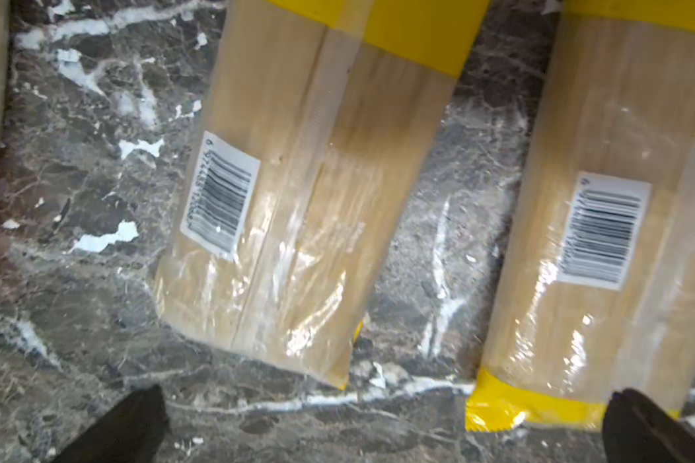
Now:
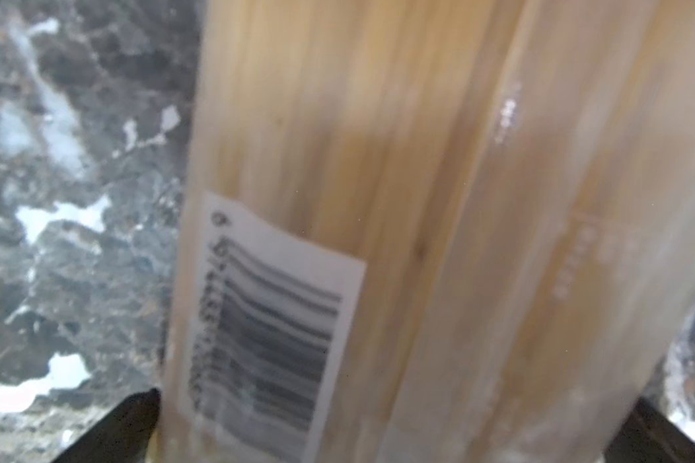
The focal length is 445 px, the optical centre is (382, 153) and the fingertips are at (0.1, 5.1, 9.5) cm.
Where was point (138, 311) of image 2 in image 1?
[168, 200]
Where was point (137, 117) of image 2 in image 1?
[182, 104]
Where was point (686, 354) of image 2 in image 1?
[443, 256]
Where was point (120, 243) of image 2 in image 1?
[165, 163]
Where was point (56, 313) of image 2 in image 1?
[127, 197]
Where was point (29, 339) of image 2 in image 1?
[111, 210]
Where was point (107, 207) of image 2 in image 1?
[162, 145]
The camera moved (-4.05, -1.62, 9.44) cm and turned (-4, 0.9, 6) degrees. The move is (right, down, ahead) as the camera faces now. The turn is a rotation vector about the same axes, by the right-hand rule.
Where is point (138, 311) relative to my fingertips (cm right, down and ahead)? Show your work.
Same point in image 1: (168, 200)
Lens distortion: small
Corrected for the turn = (168, 200) rotated by (4, -0.9, -6) degrees = (165, 192)
Parallax in y = 192 - 311 = -119 px
Pixels from centre = 192 - 153 = 39 px
Depth = (focal length · move down - pixels from centre · move ahead) / parallax = (445 · (-1.62) - 39 · 9.44) / (-119) = (-720.9 - 368.16) / (-119) = -1089.06 / (-119) = 9.2 cm
Right of the camera ≈ -5.0 cm
Down from the camera ≈ 3.0 cm
Offset = (right, down, depth) - fingertips = (-5.0, 3.0, 9.2) - (0.1, 5.1, 9.5) = (-5.1, -2.1, -0.3) cm
Between the fingers? no
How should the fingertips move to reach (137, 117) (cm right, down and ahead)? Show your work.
Same point in image 1: (182, 104)
Lens distortion: small
Corrected for the turn = (182, 104) rotated by (4, -0.9, -6) degrees = (166, 94)
Parallax in x = 166 - 137 = 29 px
Pixels from centre = 166 - 382 = -216 px
Depth = (focal length · move right - pixels from centre · move ahead) / parallax = (445 · (-4.05) - (-216) · 9.44) / 29 = (-1802.25 - (-2039.04)) / 29 = 236.79 / 29 = 8.2 cm
Right of the camera = (x - centre x) · depth / focal length = (137 - 382) · 8.2 / 445 = -4.5 cm
Down from the camera = (y - centre y) · depth / focal length = (117 - 153) · 8.2 / 445 = -0.7 cm
Offset = (right, down, depth) - fingertips = (-4.5, -0.7, 8.2) - (0.1, 5.1, 9.5) = (-4.6, -5.8, -1.3) cm
Between the fingers? no
